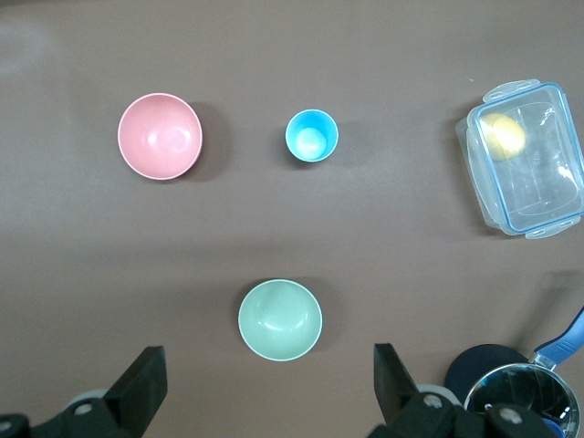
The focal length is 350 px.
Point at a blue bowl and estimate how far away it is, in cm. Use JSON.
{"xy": [311, 131], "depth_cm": 58.5}
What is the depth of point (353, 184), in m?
0.599
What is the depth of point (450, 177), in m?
0.591
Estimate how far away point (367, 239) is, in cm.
60.4
